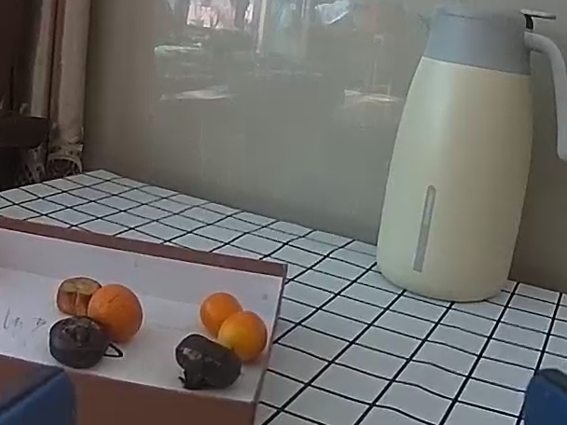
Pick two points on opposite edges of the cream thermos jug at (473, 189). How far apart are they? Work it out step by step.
Real size ≈ 26.8 cm
Edges: (447, 299), (516, 11)
Size in pixels = √((516 − 447)² + (299 − 11)²) = 296 px
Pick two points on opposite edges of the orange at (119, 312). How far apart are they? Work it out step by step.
Real size ≈ 4.0 cm
Edges: (96, 290), (138, 330)
Size in pixels = √((138 − 96)² + (330 − 290)²) = 58 px
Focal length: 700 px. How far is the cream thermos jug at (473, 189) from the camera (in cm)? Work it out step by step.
Depth = focal length × real size / size in pixels = 700 × 26.8 / 296 = 63.4 cm
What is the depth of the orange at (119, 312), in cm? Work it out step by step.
Depth = focal length × real size / size in pixels = 700 × 4.0 / 58 = 48.3 cm
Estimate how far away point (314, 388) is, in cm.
46.0
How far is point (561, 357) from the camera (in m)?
0.540
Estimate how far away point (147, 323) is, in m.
0.510
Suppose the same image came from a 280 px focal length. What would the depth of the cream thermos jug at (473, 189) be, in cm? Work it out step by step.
Depth = focal length × real size / size in pixels = 280 × 26.8 / 296 = 25.4 cm
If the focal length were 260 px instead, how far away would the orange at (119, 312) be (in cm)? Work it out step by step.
Depth = focal length × real size / size in pixels = 260 × 4.0 / 58 = 17.9 cm
